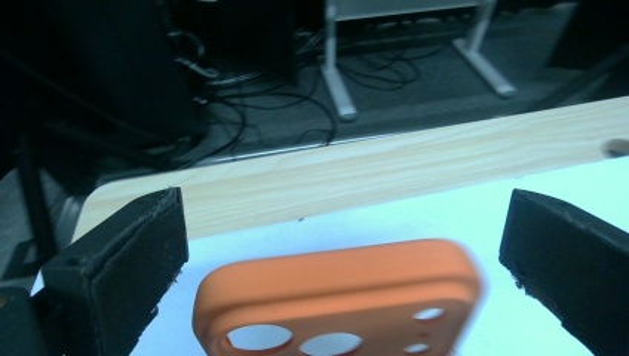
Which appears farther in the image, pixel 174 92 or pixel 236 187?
pixel 174 92

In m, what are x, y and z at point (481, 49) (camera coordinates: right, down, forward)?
(0.893, -0.689, 1.713)

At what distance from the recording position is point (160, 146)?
1.229 meters

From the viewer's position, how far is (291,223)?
27.0cm

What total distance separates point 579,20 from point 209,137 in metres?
1.476

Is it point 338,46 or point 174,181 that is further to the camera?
point 338,46

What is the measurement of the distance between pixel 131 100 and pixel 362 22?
1.355 m

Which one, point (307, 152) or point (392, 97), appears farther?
point (392, 97)

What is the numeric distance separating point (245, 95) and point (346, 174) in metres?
1.283

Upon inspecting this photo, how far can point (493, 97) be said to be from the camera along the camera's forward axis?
146.8 cm

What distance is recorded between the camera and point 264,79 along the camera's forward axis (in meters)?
1.578

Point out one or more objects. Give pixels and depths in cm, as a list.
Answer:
- orange phone case [337,295]: 7.6 cm

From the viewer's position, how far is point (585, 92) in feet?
4.285

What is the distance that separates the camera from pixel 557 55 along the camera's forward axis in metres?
1.293

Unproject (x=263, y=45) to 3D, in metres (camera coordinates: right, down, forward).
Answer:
(-0.205, -0.532, 1.284)

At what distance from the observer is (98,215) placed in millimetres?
305

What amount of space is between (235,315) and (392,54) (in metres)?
1.833

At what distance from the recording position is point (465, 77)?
156.5cm
